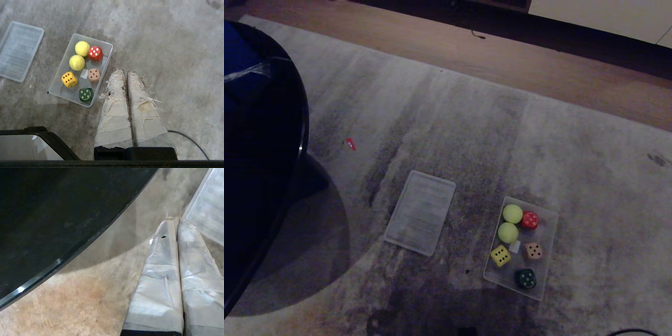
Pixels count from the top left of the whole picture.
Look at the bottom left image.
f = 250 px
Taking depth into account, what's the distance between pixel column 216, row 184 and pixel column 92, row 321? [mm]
513 mm
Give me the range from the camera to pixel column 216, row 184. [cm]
67.2 cm
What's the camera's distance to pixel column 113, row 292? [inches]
25.4 in
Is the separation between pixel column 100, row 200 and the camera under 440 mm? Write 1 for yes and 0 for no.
1
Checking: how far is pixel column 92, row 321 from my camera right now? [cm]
63.7 cm
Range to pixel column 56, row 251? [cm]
22.1 cm
